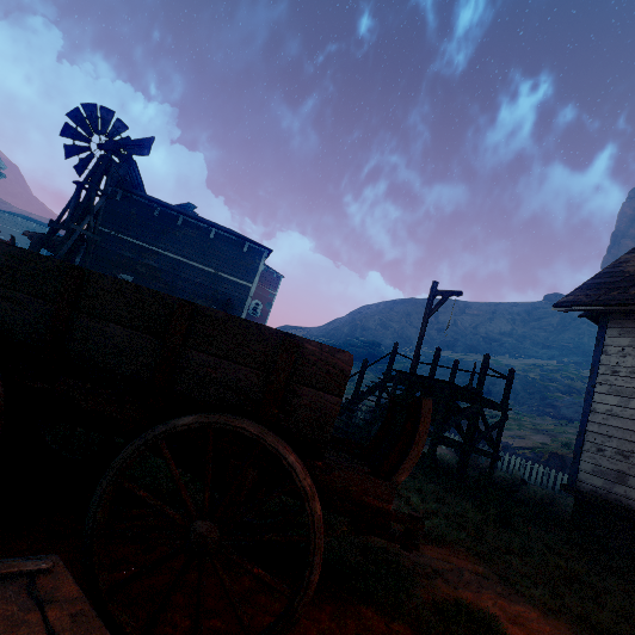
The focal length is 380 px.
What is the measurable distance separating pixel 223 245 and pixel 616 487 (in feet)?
57.5

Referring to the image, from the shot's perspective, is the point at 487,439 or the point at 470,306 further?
the point at 470,306

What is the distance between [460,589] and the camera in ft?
12.0

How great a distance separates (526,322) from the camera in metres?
70.4

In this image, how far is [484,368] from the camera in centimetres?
1074

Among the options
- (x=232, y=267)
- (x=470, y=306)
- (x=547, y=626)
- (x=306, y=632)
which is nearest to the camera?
(x=306, y=632)

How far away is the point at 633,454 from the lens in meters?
7.54

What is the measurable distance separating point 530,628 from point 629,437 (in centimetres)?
615

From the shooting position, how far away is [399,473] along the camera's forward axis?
2191 mm

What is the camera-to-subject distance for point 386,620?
2.72m

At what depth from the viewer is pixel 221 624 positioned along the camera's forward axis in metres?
2.13

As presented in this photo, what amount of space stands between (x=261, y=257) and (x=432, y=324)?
203 feet

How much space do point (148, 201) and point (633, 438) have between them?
64.4ft

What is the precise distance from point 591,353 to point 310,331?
47.7 m

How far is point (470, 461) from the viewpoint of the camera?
14.3 m

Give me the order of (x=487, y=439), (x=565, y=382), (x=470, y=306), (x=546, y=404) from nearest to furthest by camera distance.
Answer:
(x=487, y=439)
(x=546, y=404)
(x=565, y=382)
(x=470, y=306)

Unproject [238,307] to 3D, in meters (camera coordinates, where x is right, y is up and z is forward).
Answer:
(-4.11, 0.53, 19.56)

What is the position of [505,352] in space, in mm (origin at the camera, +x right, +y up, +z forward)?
(31067, -5826, 63692)

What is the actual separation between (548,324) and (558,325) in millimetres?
1447

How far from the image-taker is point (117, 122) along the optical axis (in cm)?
1418

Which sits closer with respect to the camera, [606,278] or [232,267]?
[606,278]

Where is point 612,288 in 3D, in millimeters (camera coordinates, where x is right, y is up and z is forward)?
(6923, 690, 9033)

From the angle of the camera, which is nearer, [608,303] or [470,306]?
[608,303]
